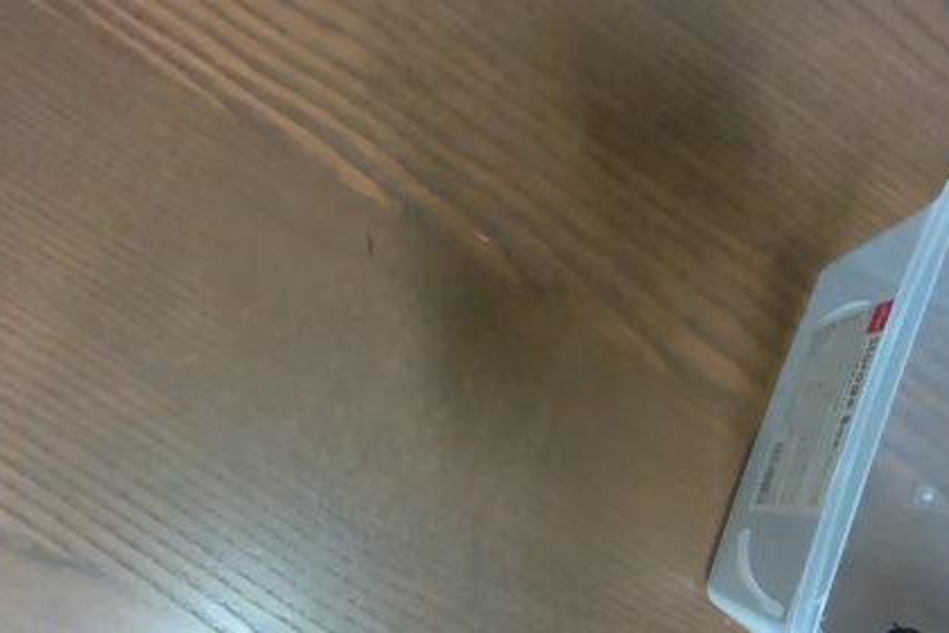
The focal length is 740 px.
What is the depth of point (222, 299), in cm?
29.4
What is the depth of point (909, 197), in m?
0.344
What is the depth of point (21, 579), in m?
0.276
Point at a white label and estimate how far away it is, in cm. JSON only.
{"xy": [805, 455], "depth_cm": 25.8}
